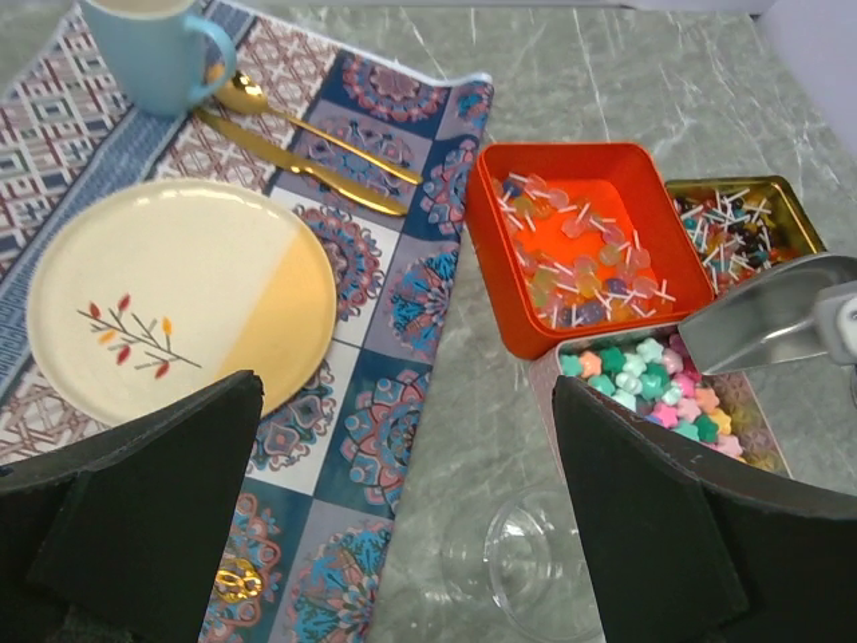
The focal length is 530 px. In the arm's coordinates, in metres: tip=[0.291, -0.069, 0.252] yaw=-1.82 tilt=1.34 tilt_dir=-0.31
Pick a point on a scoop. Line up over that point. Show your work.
Scoop: pixel (790, 314)
Spot straight below the gripper: (329, 496)
Offset right in the picture ≈ 0.308 m
Offset up in the picture ≈ 0.125 m
Picture right, in the arm's axes = (cos(yaw), sin(yaw)) = (cos(-1.82), sin(-1.82)) = (-0.247, -0.969)
Picture up, in the arm's axes = (-sin(yaw), cos(yaw)) = (0.969, -0.247)
Move = offset right × picture right + offset up × picture up = 0.308 × (-0.247, -0.969) + 0.125 × (0.969, -0.247) = (0.045, -0.329) m
Goal = tip + move = (0.291, -0.069) + (0.045, -0.329) = (0.336, -0.398) m
Distance to move = √(0.045² + (-0.329)²) = 0.332 m
Lined up to begin with (within 0.02 m)? 0.332 ≥ 0.02, so no
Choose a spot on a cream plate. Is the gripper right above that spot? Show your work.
Cream plate: pixel (182, 281)
Spot straight below the gripper: (329, 496)
Offset right in the picture ≈ -0.124 m
Offset up in the picture ≈ 0.145 m
Picture right, in the arm's axes = (cos(yaw), sin(yaw)) = (cos(-1.82), sin(-1.82)) = (-0.247, -0.969)
Picture up, in the arm's axes = (-sin(yaw), cos(yaw)) = (0.969, -0.247)
Move = offset right × picture right + offset up × picture up = -0.124 × (-0.247, -0.969) + 0.145 × (0.969, -0.247) = (0.171, 0.084) m
Goal = tip + move = (0.291, -0.069) + (0.171, 0.084) = (0.462, 0.015) m
Distance to move = √(0.171² + 0.084²) = 0.191 m
Lined up (within 0.02 m)? 0.191 ≥ 0.02, so no
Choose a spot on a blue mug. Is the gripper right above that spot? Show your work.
Blue mug: pixel (150, 40)
Spot straight below the gripper: (329, 496)
Offset right in the picture ≈ -0.165 m
Offset up in the picture ≈ 0.295 m
Picture right, in the arm's axes = (cos(yaw), sin(yaw)) = (cos(-1.82), sin(-1.82)) = (-0.247, -0.969)
Picture up, in the arm's axes = (-sin(yaw), cos(yaw)) = (0.969, -0.247)
Move = offset right × picture right + offset up × picture up = -0.165 × (-0.247, -0.969) + 0.295 × (0.969, -0.247) = (0.327, 0.087) m
Goal = tip + move = (0.291, -0.069) + (0.327, 0.087) = (0.618, 0.018) m
Distance to move = √(0.327² + 0.087²) = 0.338 m
Lined up (within 0.02 m)? 0.338 ≥ 0.02, so no
